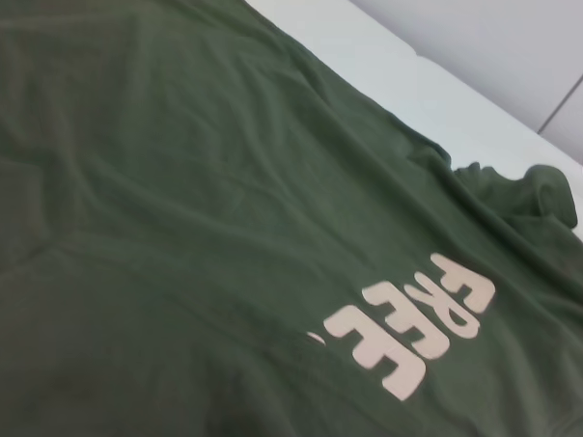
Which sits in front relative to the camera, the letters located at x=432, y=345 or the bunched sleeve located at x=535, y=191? The letters.
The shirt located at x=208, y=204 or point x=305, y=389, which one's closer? Point x=305, y=389.
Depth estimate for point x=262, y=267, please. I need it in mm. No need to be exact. About 301 millimeters.
